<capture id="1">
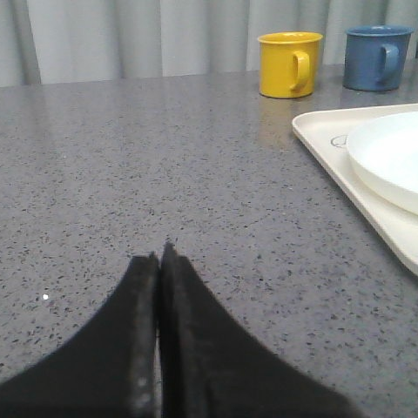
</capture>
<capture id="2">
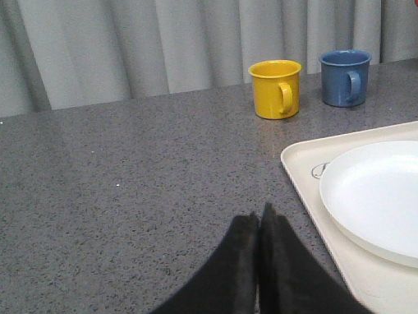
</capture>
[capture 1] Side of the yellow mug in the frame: right.
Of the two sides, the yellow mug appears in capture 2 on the right.
